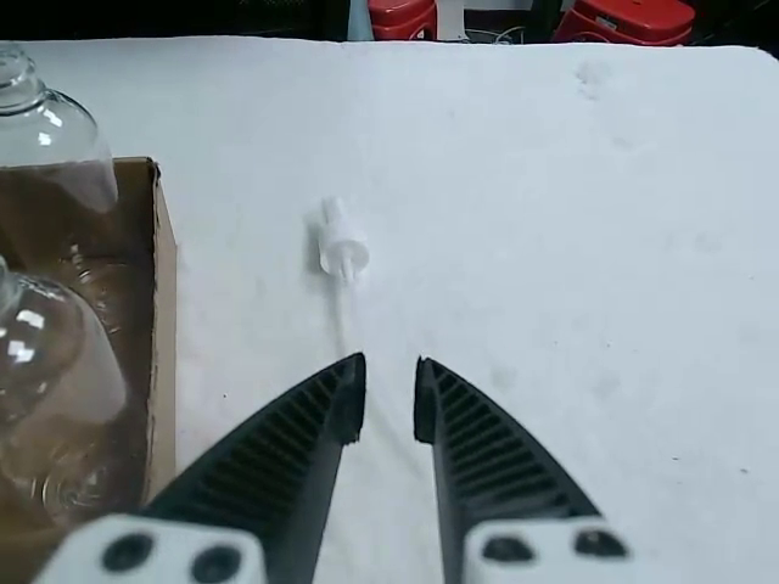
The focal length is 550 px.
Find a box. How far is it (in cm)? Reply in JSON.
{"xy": [147, 200], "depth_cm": 24.7}
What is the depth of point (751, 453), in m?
0.244
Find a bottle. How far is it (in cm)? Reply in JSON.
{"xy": [77, 449], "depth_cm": 20.5}
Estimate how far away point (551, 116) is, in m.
0.396
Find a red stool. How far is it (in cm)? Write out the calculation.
Pixel: (653, 23)
Endpoints: (561, 23), (691, 23)
Size in the image = 691 - 561 = 130 px
Real size ~ 36.2 cm
Depth = focal length * real size / size in the image = 550 * 36.2 / 130 = 153.2 cm
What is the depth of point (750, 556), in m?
0.216
